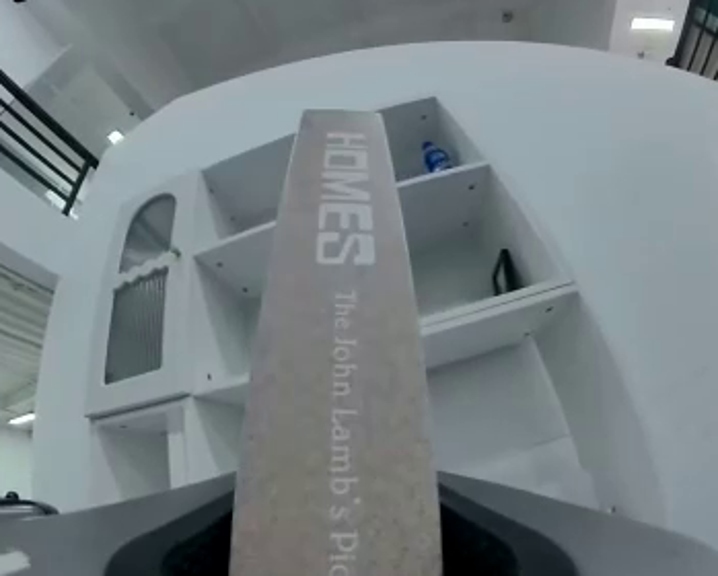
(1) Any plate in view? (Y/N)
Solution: N.
